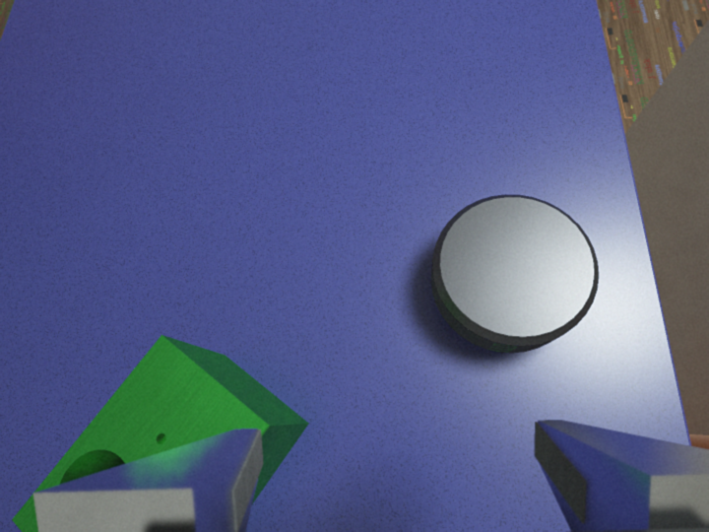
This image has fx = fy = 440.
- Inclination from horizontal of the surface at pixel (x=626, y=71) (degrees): 0
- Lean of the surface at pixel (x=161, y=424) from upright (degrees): 90
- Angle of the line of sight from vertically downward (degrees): 20
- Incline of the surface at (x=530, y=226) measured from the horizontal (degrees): 0
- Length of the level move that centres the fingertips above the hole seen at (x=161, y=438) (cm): 10
